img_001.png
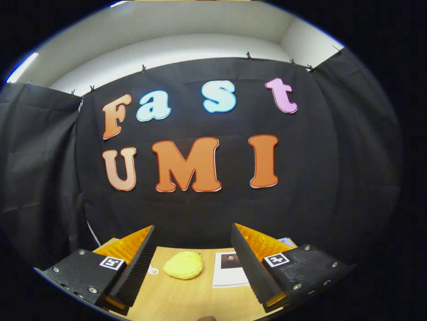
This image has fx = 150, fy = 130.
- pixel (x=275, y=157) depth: 74 cm
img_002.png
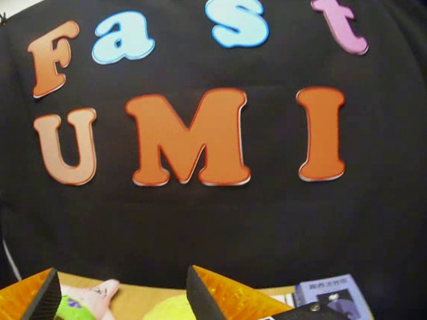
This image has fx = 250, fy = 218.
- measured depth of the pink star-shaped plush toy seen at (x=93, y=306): 45 cm
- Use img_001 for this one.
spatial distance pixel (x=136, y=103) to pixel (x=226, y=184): 84 cm
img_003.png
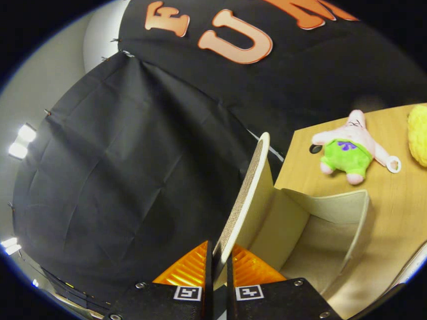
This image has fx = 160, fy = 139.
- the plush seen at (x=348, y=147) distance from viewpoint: 30 cm
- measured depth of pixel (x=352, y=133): 31 cm
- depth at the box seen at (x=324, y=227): 31 cm
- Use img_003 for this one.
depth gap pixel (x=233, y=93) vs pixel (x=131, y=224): 12 cm
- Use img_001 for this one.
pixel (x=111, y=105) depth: 86 cm
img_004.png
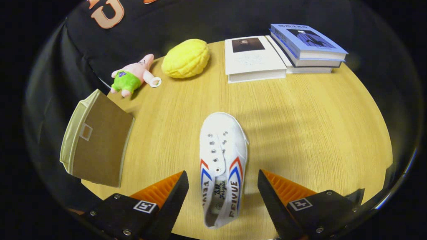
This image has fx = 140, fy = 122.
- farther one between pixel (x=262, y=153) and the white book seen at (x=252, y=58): The white book seen at (x=252, y=58)
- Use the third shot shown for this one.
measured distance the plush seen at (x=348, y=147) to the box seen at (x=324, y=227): 24 cm
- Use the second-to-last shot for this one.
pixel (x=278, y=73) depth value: 59 cm
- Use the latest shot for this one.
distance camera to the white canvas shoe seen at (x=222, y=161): 20 cm
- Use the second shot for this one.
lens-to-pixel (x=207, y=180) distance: 76 cm
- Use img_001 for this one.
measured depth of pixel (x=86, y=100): 87 cm
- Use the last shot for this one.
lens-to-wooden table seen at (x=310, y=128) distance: 23 cm
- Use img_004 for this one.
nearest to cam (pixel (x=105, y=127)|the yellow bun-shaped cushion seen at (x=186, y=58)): Pixel (x=105, y=127)
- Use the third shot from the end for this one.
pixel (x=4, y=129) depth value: 80 cm
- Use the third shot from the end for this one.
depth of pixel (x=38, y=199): 82 cm
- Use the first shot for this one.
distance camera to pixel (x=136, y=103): 83 cm
